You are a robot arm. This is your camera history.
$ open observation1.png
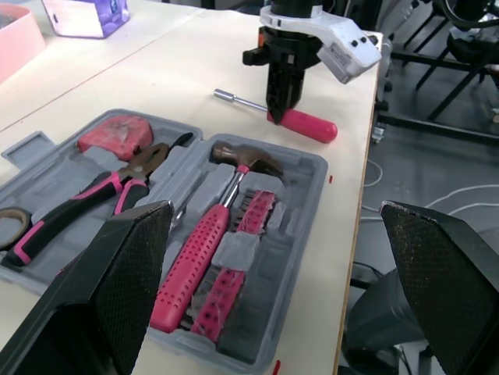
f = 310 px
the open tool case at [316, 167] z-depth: 0.293 m.
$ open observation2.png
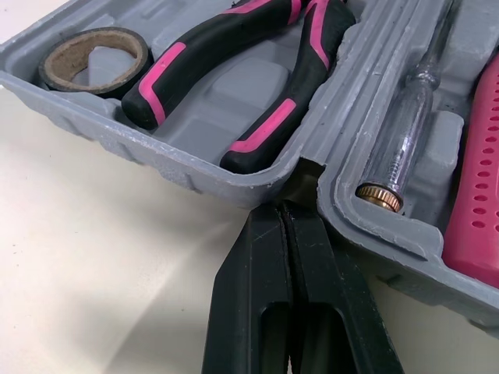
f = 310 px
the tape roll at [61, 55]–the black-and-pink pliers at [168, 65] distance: 0.044 m.
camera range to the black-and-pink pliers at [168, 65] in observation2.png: 0.102 m.
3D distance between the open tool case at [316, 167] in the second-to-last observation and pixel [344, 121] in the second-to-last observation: 0.118 m.
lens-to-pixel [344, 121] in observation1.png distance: 0.380 m.
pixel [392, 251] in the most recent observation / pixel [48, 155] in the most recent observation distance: 0.109 m.
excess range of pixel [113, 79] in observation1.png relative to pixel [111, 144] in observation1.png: 0.139 m.
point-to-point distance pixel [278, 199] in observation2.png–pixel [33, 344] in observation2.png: 0.077 m.
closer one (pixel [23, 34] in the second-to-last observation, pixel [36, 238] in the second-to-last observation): Pixel [36, 238] in the second-to-last observation.
